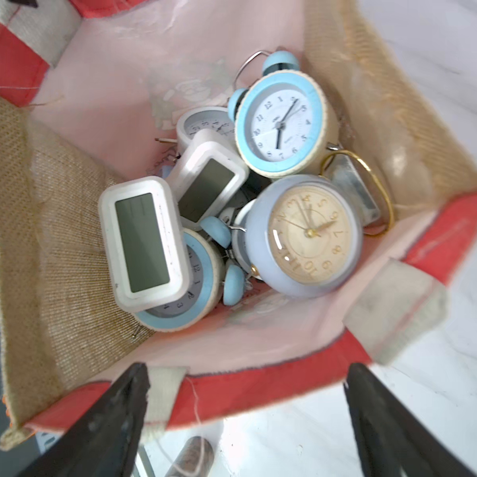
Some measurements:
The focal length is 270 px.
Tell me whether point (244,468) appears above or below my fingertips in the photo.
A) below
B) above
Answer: A) below
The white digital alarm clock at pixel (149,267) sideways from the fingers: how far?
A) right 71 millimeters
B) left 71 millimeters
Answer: B) left 71 millimeters
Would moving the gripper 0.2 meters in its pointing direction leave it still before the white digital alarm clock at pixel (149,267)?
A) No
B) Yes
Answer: A) No
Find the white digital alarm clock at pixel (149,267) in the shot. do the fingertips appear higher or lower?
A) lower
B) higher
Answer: A) lower
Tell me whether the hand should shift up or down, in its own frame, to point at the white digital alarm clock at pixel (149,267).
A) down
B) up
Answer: A) down
